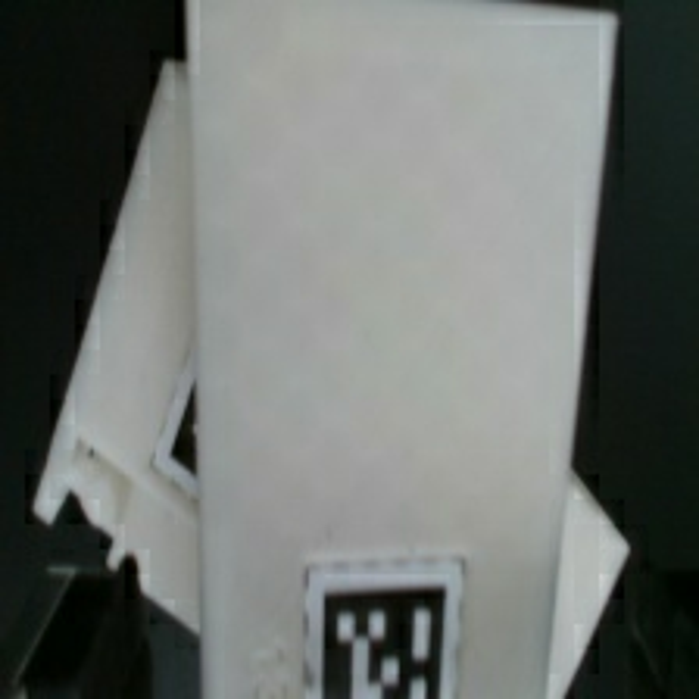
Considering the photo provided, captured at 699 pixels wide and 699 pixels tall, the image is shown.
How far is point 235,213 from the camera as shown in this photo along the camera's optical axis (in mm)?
66

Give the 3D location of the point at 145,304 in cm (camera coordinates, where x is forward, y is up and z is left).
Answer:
(9.6, 0.4, 4.1)

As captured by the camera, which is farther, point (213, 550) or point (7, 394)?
point (7, 394)

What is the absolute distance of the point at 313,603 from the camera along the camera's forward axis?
7.6cm

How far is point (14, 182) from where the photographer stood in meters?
0.17

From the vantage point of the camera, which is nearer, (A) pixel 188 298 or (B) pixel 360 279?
(B) pixel 360 279

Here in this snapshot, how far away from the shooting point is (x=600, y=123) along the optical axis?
70 mm

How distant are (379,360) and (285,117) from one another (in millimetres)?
23

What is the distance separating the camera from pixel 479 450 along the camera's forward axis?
0.249 ft

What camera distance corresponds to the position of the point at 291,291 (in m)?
0.07

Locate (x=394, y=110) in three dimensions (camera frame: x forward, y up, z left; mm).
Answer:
(66, 18, -5)

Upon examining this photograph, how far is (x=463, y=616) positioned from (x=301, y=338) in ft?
0.12

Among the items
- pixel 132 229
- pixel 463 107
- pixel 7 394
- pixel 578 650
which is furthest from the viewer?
pixel 7 394

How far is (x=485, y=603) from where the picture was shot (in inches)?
3.16

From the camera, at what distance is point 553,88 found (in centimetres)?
6.8

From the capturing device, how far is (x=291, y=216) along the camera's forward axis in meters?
0.07

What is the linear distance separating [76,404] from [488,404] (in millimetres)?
78

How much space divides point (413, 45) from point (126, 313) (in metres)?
0.06

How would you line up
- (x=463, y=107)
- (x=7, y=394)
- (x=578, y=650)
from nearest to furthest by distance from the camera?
(x=463, y=107)
(x=578, y=650)
(x=7, y=394)

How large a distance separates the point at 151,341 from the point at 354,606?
0.165 ft

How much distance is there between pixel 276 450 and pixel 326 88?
0.096 feet

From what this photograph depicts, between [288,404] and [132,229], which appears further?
[132,229]

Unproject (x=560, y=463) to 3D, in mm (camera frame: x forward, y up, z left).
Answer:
(78, -11, -32)
